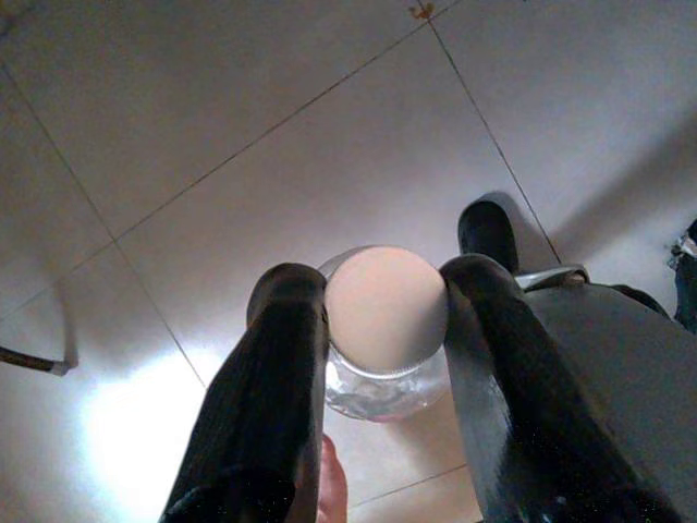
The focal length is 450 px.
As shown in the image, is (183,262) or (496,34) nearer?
(496,34)

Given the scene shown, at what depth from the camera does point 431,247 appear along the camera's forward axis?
1.988 ft

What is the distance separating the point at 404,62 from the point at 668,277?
428 mm

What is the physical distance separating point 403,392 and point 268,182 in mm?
556

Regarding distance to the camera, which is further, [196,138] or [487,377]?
[196,138]

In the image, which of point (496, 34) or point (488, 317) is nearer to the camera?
point (488, 317)

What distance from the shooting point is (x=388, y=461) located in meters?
0.684

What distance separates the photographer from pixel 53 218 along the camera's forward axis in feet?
2.386

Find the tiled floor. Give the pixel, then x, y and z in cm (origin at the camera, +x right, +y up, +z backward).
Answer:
(218, 131), at (-19.1, 18.4, -63.1)

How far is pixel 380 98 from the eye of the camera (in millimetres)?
581

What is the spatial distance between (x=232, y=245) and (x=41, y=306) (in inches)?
15.42

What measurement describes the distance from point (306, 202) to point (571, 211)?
34.9 cm

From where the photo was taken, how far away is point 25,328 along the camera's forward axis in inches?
31.08

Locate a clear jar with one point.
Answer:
(388, 332)

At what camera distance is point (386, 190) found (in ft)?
1.976

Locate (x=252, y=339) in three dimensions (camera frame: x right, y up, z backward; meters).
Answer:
(-0.016, -0.013, -0.071)

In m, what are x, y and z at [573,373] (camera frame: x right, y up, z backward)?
(0.030, -0.015, -0.061)

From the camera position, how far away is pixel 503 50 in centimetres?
54.4

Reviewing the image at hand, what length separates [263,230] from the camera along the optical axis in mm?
649
